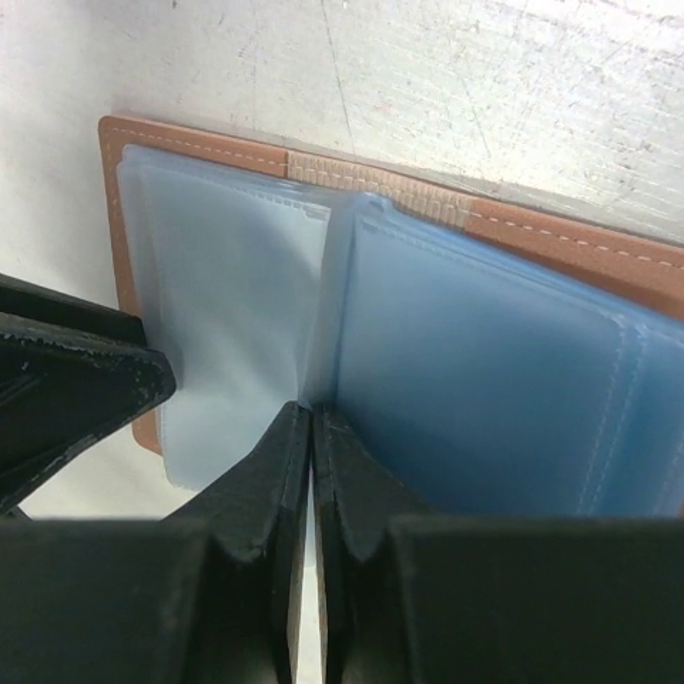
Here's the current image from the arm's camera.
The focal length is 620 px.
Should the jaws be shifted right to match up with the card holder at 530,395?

yes

